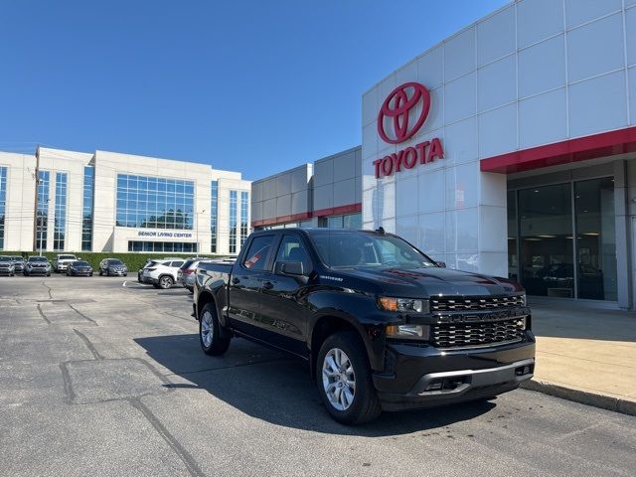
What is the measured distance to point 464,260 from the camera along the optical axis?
1412cm

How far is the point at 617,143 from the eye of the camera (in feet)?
34.4

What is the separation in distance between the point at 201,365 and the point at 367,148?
43.9ft

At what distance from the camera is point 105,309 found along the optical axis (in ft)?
48.8

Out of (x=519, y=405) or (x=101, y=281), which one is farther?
(x=101, y=281)

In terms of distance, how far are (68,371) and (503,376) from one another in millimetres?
5640

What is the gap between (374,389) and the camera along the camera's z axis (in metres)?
4.35

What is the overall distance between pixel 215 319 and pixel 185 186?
73.4 metres

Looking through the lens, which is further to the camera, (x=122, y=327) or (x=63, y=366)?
(x=122, y=327)

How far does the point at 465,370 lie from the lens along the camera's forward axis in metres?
4.21

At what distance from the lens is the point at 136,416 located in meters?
4.79

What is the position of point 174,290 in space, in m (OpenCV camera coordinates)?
(-7.37, 2.68, 25.02)

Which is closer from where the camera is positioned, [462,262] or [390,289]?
[390,289]

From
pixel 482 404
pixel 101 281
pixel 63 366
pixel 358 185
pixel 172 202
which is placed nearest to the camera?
pixel 482 404

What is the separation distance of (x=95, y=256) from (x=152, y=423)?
193 feet

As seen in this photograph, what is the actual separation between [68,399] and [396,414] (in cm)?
356

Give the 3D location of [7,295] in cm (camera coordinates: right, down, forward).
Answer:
(-1268, 233, 1991)

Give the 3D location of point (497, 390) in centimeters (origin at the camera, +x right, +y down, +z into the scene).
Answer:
(164, 139, 447)

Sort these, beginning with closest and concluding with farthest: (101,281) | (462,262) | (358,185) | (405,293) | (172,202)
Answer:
(405,293) → (462,262) → (358,185) → (101,281) → (172,202)

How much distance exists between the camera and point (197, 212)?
3073 inches

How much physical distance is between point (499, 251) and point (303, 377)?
9.22 meters

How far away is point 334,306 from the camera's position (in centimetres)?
476

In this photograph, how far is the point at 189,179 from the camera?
78062 millimetres
